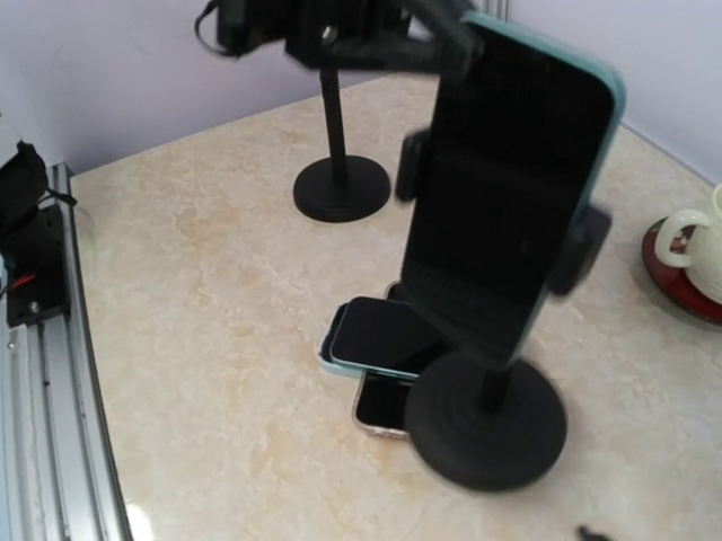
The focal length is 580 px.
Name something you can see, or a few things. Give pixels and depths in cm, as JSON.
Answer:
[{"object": "clamp stand", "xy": [485, 423], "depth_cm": 37.9}, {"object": "spare phones", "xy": [378, 338], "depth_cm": 46.8}]

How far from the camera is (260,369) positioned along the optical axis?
0.49 metres

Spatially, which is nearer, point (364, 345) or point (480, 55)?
point (480, 55)

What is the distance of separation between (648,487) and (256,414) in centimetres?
30.9

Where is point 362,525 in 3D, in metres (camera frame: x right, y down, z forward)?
(0.005, 0.180, 0.386)

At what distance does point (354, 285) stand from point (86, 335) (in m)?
0.27

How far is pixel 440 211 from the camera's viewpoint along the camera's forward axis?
244 mm

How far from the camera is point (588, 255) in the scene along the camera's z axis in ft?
0.66

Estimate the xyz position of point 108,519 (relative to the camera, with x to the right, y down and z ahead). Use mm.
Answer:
(-187, 188, 397)

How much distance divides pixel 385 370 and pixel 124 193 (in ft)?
1.46

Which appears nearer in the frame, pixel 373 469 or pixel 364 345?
pixel 373 469

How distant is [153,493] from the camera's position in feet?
1.35

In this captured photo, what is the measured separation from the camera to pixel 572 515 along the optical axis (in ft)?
1.24

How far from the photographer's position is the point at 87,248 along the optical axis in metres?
0.63

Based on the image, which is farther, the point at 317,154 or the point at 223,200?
the point at 317,154

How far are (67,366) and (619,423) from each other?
0.49 m

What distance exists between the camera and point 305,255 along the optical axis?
23.23 inches

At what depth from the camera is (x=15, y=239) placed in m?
0.56
